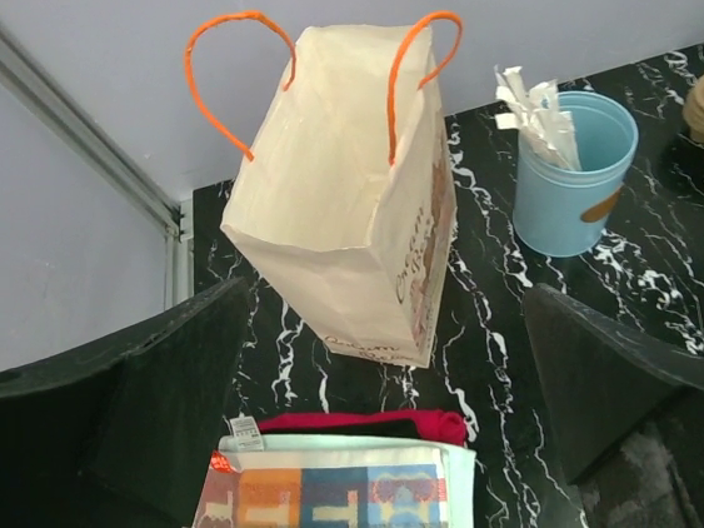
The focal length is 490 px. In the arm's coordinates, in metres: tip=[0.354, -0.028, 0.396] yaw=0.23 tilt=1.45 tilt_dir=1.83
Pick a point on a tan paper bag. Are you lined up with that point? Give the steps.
Tan paper bag: pixel (345, 198)
Where the gripper would land, going straight down: (452, 460)
Gap right in the picture: about -0.106 m
Gap up in the picture: about 0.274 m
Picture right, in the arm's axes = (cos(yaw), sin(yaw)) = (cos(0.23), sin(0.23)) = (0.974, 0.228)
Picture up, in the arm's axes = (-sin(yaw), cos(yaw)) = (-0.228, 0.974)
Move = gap right * picture right + gap up * picture up = -0.106 * (0.974, 0.228) + 0.274 * (-0.228, 0.974) = (-0.166, 0.243) m
Target = tip + move = (0.354, -0.028) + (-0.166, 0.243) = (0.188, 0.215) m
Length of the move = sqrt((-0.166)^2 + 0.243^2) = 0.294 m
Lined up (within 0.02 m)? 0.294 >= 0.02, so no
